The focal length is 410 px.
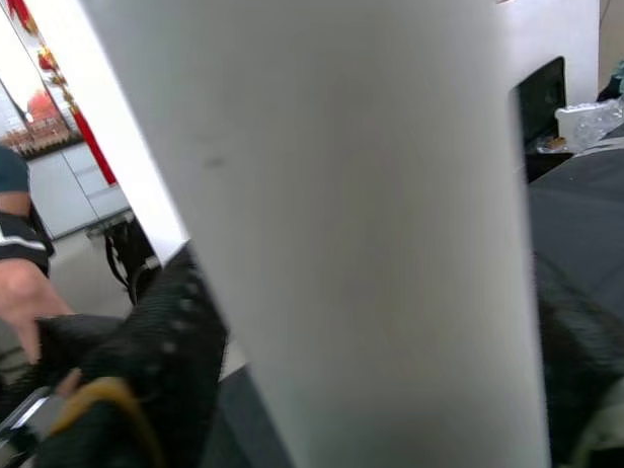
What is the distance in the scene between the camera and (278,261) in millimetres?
53

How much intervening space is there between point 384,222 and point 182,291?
0.128 ft

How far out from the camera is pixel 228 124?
0.149 feet

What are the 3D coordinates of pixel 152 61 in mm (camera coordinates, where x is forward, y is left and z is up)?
(43, 17, 18)

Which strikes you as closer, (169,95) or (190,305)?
(169,95)

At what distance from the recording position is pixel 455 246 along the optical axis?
52mm

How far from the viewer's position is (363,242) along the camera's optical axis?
5.3cm

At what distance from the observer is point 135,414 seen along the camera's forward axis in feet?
0.202

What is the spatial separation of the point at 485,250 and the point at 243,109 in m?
0.034

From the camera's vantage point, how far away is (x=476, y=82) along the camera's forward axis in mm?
45

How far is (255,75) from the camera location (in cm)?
4.3

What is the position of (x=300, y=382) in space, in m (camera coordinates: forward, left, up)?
(0.056, 0.002, -0.020)

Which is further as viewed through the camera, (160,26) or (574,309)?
(574,309)

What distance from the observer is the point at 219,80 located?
42 millimetres

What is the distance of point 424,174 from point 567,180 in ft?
1.613

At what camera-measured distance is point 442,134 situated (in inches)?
1.77

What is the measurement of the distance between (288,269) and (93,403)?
3.5 centimetres

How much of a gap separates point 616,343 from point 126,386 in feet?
0.228

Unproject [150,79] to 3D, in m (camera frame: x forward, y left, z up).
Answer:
(0.045, 0.018, 0.017)

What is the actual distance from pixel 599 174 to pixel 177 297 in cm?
51.2
